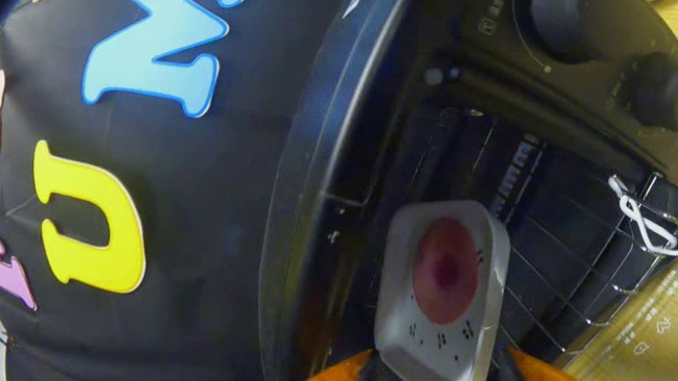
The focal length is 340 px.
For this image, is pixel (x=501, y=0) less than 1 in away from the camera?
no
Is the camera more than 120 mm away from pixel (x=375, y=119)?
no
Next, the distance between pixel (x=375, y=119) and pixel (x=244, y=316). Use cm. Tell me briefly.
Measured point to point, pixel (x=375, y=119) and pixel (x=244, y=316) are 58.2 cm apart.
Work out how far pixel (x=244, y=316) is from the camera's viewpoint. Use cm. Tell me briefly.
Looking through the camera, pixel (x=244, y=316) is about 55.5 cm away.
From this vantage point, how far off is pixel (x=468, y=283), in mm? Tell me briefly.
Along the camera's viewing axis, pixel (x=468, y=283) is 177 mm out.
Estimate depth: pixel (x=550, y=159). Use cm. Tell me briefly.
The distance between the lens and pixel (x=550, y=159) is 18.6 cm.
